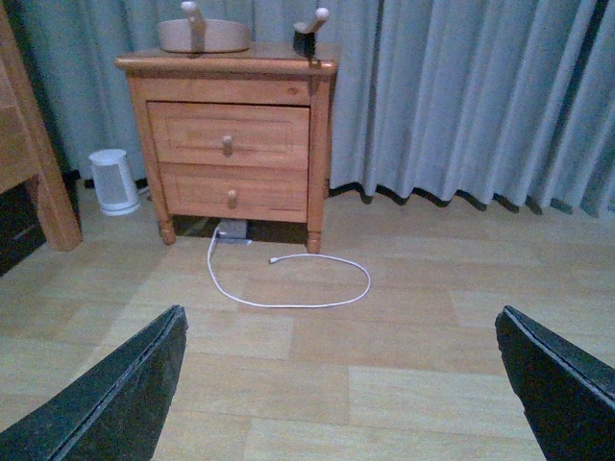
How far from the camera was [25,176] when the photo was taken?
0.895 m

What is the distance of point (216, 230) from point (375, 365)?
22.91 inches

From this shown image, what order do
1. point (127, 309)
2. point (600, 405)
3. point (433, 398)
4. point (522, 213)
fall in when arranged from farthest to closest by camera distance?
1. point (522, 213)
2. point (127, 309)
3. point (433, 398)
4. point (600, 405)

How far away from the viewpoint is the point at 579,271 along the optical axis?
3.455ft

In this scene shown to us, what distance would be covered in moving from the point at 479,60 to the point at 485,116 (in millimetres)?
140

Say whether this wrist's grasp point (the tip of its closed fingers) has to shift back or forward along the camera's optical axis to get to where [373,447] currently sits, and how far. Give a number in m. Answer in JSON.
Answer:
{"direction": "forward", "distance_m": 0.529}

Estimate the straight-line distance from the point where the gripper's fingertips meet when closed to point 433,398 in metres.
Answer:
0.713

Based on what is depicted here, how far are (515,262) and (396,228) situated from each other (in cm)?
35.4

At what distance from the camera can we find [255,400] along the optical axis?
0.694 meters

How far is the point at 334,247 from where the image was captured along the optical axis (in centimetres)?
113.6

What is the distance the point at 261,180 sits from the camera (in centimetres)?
94.3

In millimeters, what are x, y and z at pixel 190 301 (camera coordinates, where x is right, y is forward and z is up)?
(-282, 921, -160)

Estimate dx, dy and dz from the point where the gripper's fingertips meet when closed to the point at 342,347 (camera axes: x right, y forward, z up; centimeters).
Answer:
(6.7, 71.7, -21.8)

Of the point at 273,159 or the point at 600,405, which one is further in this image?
the point at 273,159

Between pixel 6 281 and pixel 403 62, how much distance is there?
3.784 ft

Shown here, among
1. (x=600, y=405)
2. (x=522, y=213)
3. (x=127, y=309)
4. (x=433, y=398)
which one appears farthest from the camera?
(x=522, y=213)

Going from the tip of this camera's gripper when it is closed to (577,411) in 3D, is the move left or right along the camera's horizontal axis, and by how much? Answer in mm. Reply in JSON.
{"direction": "right", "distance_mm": 45}

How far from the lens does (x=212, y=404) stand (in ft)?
2.244

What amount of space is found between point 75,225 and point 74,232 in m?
0.023

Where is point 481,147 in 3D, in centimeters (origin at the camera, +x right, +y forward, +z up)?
(47.1, 102.8, 23.6)

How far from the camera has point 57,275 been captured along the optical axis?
0.991 meters

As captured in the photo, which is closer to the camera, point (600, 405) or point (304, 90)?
point (600, 405)

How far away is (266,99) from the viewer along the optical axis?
0.820m

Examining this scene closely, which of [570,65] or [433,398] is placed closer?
[433,398]

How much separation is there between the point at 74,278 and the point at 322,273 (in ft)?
2.109

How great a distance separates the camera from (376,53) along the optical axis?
0.966m

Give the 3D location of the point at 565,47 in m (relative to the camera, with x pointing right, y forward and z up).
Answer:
(0.624, 0.917, 0.454)
